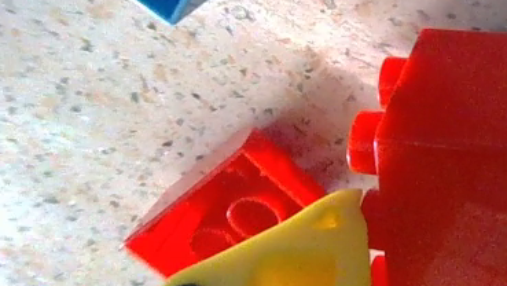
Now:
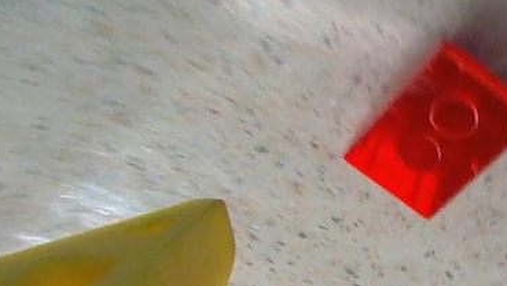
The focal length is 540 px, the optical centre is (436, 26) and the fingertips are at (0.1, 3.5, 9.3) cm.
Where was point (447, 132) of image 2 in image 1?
[243, 231]
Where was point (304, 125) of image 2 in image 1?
[103, 182]
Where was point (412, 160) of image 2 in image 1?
[203, 249]
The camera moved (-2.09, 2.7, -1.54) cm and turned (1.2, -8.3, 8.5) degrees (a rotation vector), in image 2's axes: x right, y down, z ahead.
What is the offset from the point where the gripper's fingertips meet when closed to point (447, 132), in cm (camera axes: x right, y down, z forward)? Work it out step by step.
Match in image 1: (243, 231)
Lens distortion: small
Without the rotation = (243, 231) rotated by (-1.2, 8.3, -8.5) degrees = (358, 256)
Parallax in y = 256 − 132 = 124 px
Pixels from centre = 256 − 26 = 230 px
Depth = (focal length × move down − pixels from centre × move ahead) ÷ parallax = (540 × 2.7 − 230 × (-1.54)) ÷ 124 = (1458 − (-354.2)) ÷ 124 = 1812.2 ÷ 124 = 14.6 cm
Right of the camera = (x − centre x) × depth ÷ focal length = (447 − 436) × 14.6 ÷ 540 = 0.3 cm
Down from the camera = (y − centre y) × depth ÷ focal length = (132 − 26) × 14.6 ÷ 540 = 2.9 cm
From the fingertips = (right, down, depth) − fingertips = (0.3, 2.9, 14.6) − (0.1, 3.5, 9.3) = (0.2, -0.6, 5.3) cm
Between the fingers? no
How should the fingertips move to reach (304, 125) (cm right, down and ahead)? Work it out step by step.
Match in image 1: (103, 182)
Lens distortion: small
Without the rotation = (103, 182) rotated by (-1.2, 8.3, -8.5) degrees = (226, 222)
Parallax in y = 222 − 125 = 97 px
Pixels from centre = 222 − 26 = 196 px
Depth = (focal length × move down − pixels from centre × move ahead) ÷ parallax = (540 × 2.7 − 196 × (-1.54)) ÷ 97 = (1458 − (-301.84)) ÷ 97 = 1759.84 ÷ 97 = 18.1 cm
Right of the camera = (x − centre x) × depth ÷ focal length = (304 − 436) × 18.1 ÷ 540 = -4.4 cm
Down from the camera = (y − centre y) × depth ÷ focal length = (125 − 26) × 18.1 ÷ 540 = 3.3 cm
From the fingertips = (right, down, depth) − fingertips = (-4.4, 3.3, 18.1) − (0.1, 3.5, 9.3) = (-4.5, -0.2, 8.8) cm
Between the fingers? no
